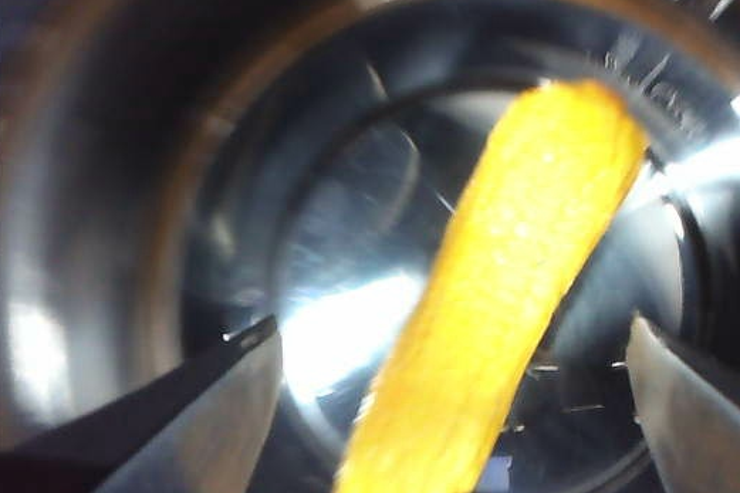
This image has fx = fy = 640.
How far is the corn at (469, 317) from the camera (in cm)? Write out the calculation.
True span ≈ 2.9 cm
Edges: (424, 294), (535, 351)
Apparent span = √((535 - 424)² + (351 - 294)²) = 125 px
Depth = focal length × true span / apparent span = 640 × 2.9 / 125 = 14.8 cm
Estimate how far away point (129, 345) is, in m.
0.173
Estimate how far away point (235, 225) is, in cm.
19.5
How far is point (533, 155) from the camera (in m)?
0.150
